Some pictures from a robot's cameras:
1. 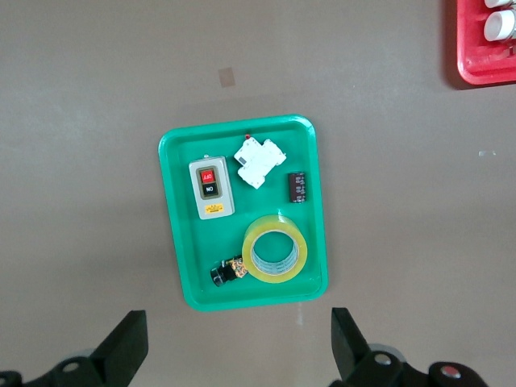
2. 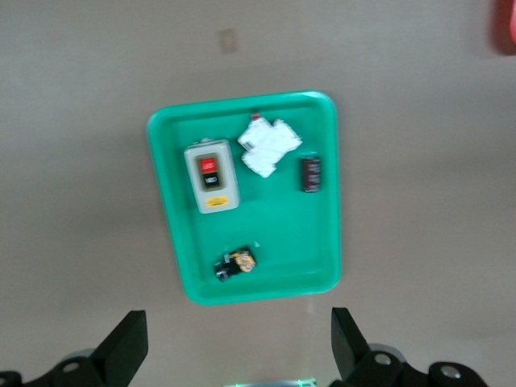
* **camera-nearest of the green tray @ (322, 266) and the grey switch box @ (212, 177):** grey switch box
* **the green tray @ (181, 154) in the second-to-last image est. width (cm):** 26
